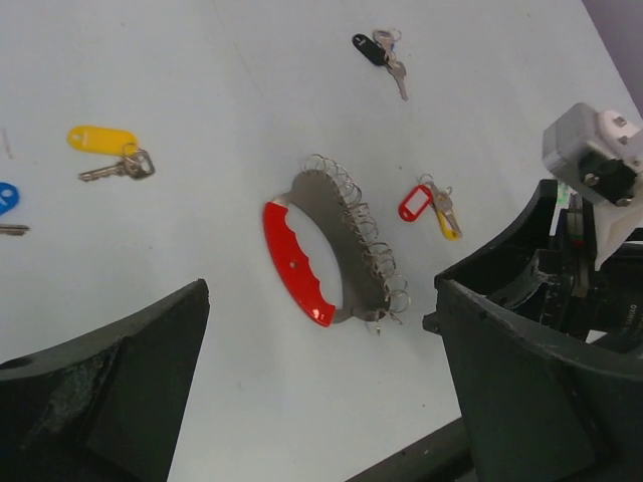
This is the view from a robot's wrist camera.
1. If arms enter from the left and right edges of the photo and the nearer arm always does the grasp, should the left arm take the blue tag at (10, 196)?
yes
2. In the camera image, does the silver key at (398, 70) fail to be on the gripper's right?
no
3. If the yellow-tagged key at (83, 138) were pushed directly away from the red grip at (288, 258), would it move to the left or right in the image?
left
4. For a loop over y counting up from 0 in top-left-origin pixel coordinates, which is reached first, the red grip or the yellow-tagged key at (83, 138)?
the yellow-tagged key
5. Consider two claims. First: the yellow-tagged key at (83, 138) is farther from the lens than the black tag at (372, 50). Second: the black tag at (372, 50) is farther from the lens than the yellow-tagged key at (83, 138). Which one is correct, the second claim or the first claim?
the second claim
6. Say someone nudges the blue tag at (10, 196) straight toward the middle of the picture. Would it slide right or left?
right
